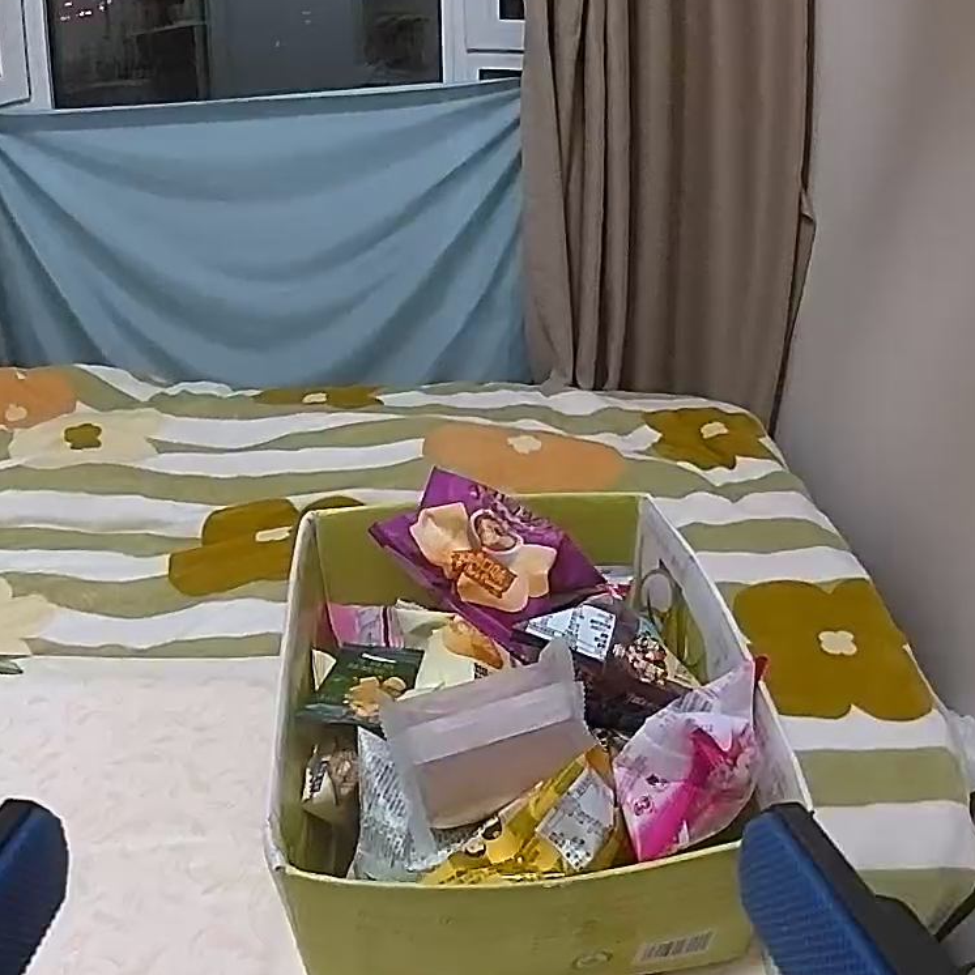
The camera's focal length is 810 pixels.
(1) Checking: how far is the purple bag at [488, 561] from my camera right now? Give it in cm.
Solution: About 47 cm from the camera.
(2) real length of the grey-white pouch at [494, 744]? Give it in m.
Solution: 0.09 m end to end.
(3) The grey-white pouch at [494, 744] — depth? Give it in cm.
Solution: Roughly 37 cm.
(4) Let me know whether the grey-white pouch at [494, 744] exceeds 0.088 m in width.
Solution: no
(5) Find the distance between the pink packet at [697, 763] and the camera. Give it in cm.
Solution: Depth: 34 cm.
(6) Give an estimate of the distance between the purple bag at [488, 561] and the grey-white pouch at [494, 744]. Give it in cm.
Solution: Close to 13 cm.
